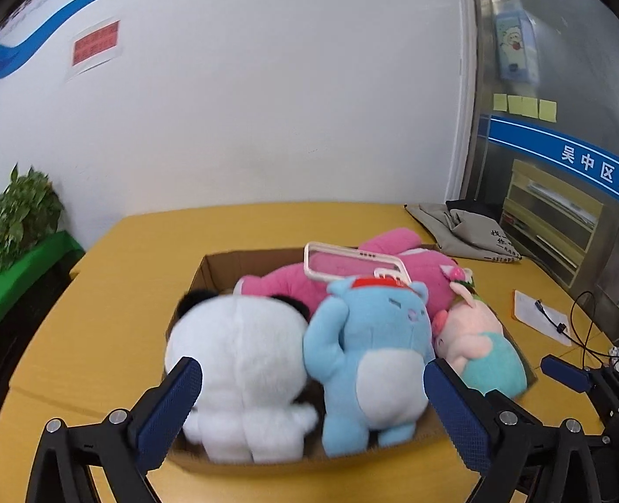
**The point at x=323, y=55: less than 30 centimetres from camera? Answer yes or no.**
No

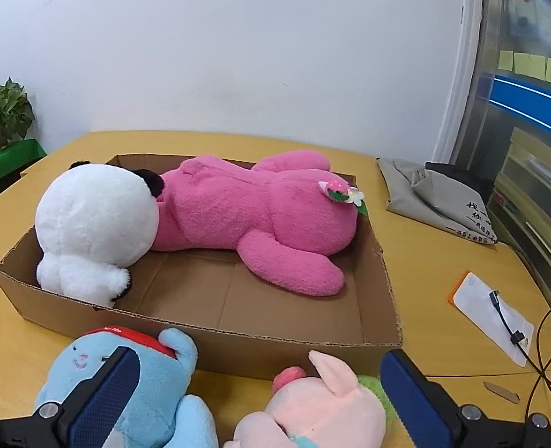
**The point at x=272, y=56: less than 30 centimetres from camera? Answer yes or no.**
No

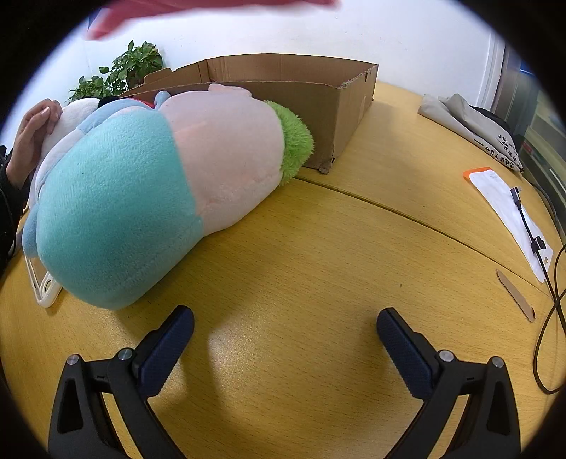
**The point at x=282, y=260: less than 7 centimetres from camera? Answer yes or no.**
No

